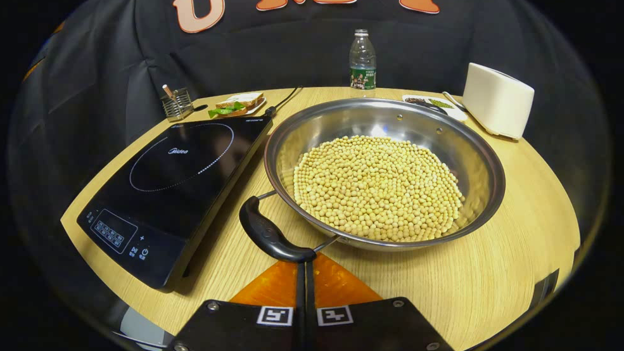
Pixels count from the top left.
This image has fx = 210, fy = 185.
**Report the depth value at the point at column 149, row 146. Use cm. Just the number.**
32.0

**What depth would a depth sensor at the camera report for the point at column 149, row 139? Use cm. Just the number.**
47.5

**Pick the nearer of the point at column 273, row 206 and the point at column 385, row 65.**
point at column 273, row 206

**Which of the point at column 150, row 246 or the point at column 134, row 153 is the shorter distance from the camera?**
point at column 150, row 246

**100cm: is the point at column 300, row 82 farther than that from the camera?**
no

